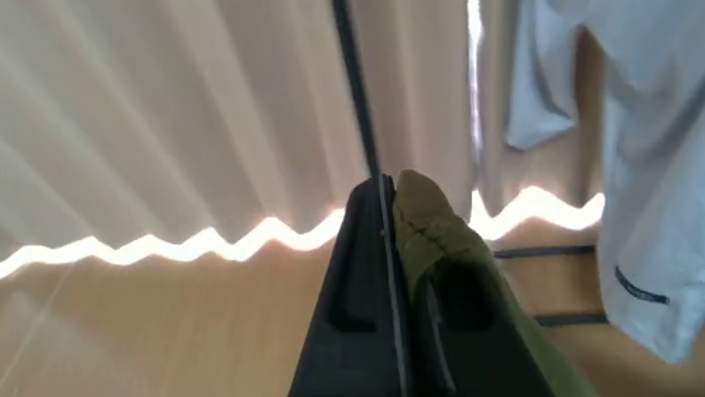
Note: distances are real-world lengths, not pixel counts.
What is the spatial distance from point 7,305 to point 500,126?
4.268 ft

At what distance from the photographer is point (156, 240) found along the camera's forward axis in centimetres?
120.5

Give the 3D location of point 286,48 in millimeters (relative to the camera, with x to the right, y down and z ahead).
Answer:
(-112, -248, 772)

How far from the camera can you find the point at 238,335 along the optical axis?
1022 millimetres

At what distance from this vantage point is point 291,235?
1.139 metres

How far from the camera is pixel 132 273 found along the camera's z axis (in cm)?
120.1

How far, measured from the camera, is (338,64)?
79.2 cm

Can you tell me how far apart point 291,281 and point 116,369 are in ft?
1.425

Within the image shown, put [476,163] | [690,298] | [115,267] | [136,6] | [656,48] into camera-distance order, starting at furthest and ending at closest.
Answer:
[115,267]
[476,163]
[136,6]
[690,298]
[656,48]

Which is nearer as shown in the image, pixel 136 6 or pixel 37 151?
pixel 136 6

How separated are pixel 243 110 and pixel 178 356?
0.565 meters

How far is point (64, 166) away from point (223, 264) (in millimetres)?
417

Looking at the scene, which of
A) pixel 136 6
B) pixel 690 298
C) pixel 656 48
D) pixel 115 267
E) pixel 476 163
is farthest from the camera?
pixel 115 267

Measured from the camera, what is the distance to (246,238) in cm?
116.2

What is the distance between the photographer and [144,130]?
930 mm

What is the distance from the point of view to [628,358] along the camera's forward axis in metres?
0.807

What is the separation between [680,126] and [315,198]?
715 millimetres

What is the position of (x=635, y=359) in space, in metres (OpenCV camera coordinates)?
(0.504, 0.288, 0.804)

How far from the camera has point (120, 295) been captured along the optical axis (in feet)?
3.806

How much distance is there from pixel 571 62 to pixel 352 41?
1.100ft

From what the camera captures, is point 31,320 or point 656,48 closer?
point 656,48

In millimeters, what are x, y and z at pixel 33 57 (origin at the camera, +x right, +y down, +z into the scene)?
(-570, -252, 828)

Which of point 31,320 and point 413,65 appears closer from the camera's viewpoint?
point 413,65
